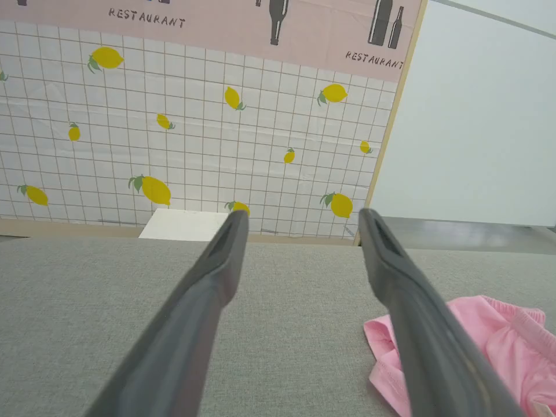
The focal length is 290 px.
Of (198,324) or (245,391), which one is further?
(245,391)

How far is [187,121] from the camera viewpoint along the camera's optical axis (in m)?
0.78

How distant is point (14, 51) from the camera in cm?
65.4

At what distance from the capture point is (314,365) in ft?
0.83

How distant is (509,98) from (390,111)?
587 mm

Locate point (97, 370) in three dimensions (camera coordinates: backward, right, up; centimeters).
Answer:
(-22.9, -14.4, -12.9)

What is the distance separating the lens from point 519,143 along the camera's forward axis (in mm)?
1090

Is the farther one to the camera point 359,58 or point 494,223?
point 494,223

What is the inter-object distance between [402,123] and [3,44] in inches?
45.78

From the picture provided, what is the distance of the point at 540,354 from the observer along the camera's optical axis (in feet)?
0.67

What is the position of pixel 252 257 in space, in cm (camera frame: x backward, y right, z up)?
(-39.5, -3.4, -6.6)

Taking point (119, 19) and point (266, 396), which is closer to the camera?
point (266, 396)

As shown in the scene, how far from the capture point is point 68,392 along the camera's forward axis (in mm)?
213

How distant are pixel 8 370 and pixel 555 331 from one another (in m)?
0.55

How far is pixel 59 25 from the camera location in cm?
64.0

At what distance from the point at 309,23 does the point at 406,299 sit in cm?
80.0

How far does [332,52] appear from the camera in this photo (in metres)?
0.73
